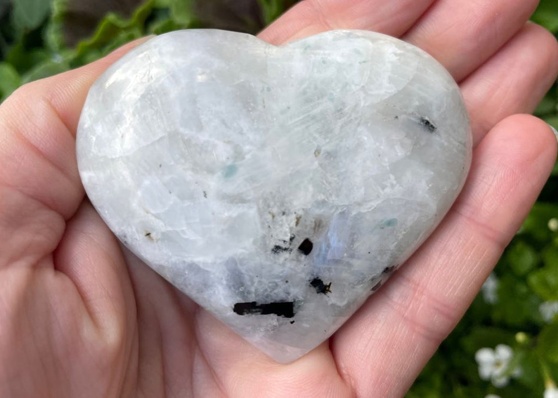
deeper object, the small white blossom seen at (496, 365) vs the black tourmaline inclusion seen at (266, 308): small white blossom
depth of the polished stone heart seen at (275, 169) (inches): 6.8
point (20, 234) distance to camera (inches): 6.6
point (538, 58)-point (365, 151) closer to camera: point (365, 151)
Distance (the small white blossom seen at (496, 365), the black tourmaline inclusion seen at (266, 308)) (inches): 3.0
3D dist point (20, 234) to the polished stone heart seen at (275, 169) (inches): 2.0
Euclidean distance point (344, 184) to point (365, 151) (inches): 0.3
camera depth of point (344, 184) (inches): 6.9
